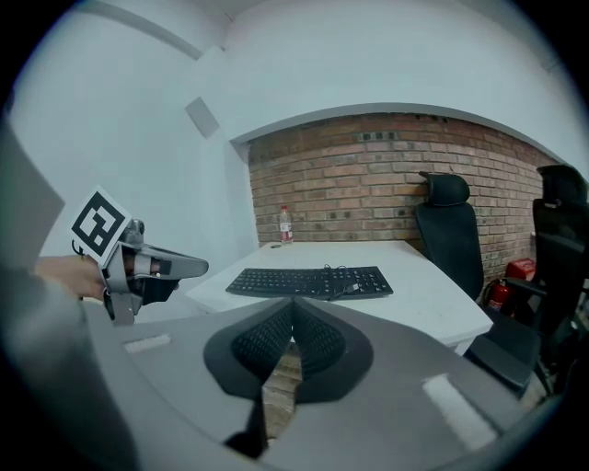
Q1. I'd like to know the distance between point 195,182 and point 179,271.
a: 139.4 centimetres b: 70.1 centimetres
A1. b

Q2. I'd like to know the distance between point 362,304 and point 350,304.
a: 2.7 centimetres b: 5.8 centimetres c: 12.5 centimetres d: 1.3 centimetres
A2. a

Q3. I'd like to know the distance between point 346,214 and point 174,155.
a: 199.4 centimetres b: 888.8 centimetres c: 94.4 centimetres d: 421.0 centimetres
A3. c

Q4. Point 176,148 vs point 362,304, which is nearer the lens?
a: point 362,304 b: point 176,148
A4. a

